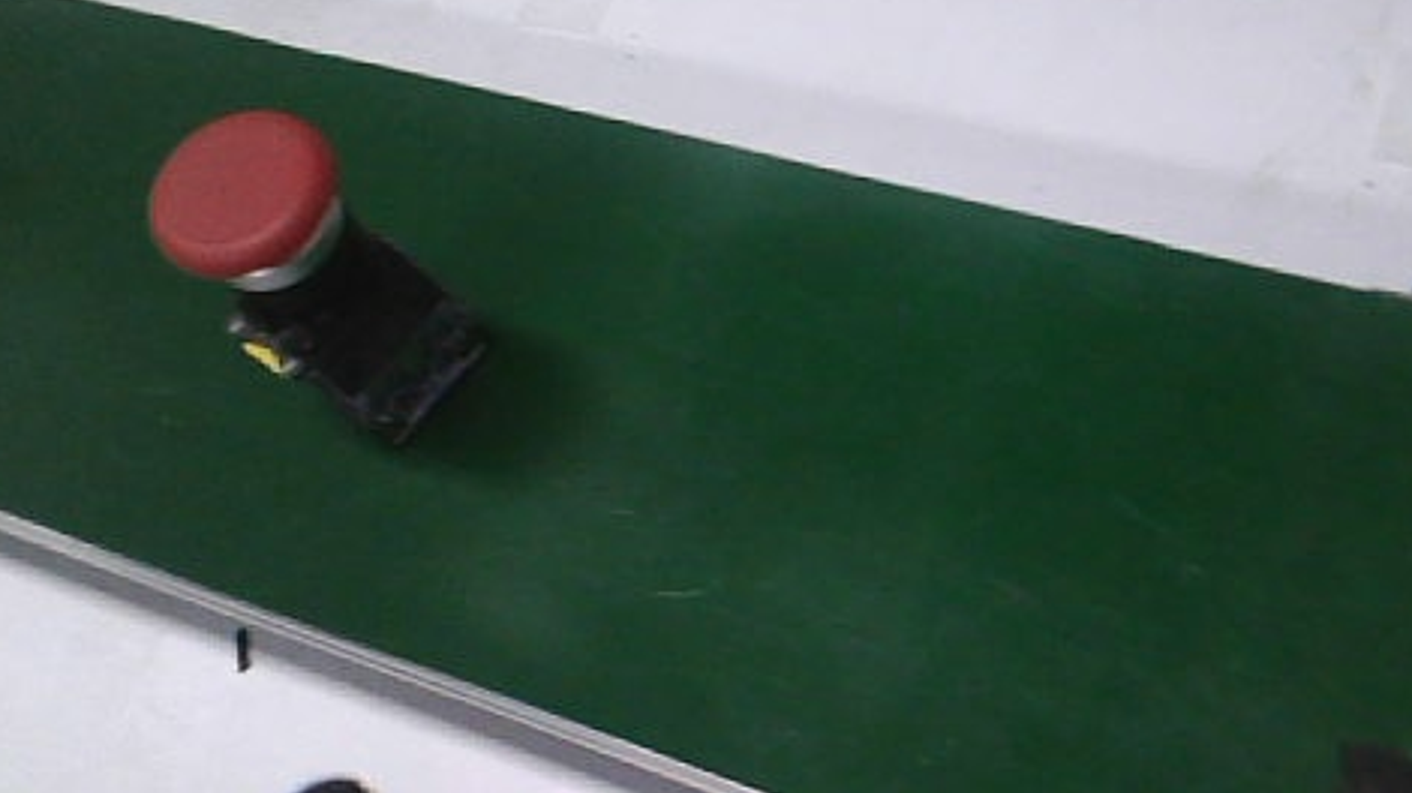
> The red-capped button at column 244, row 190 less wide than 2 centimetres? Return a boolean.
False
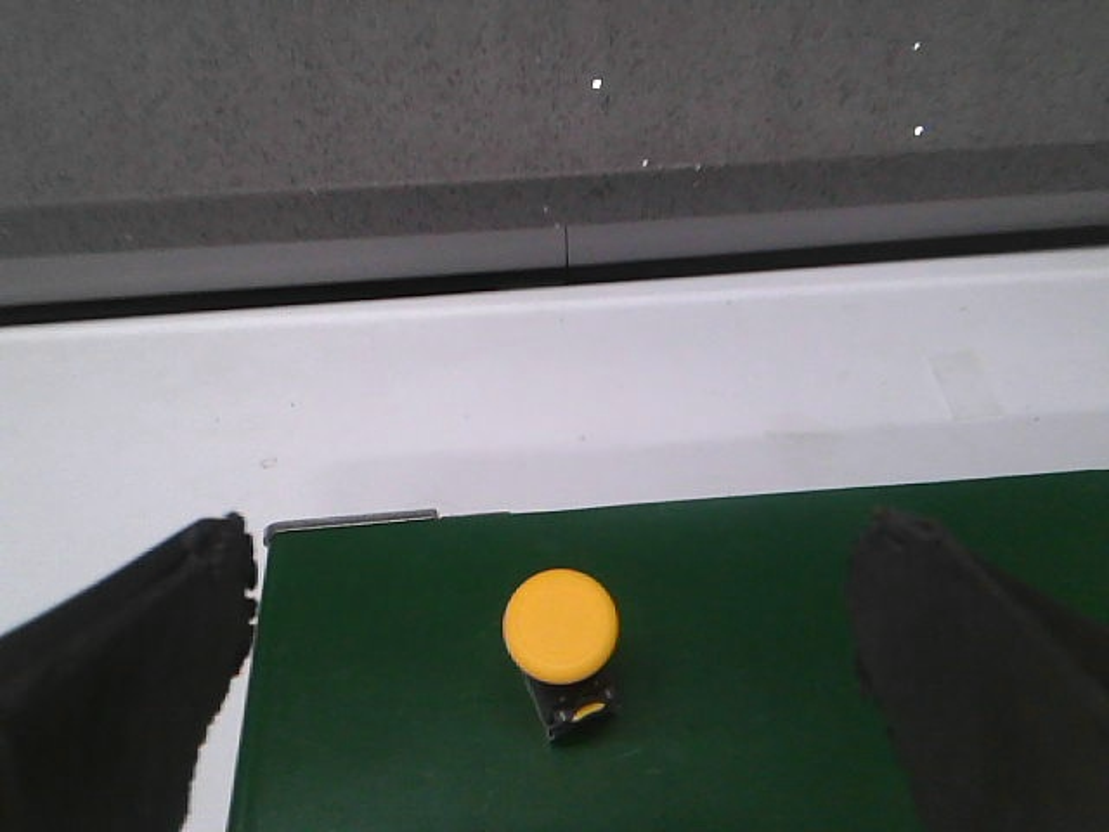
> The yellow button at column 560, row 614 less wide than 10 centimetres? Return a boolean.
True
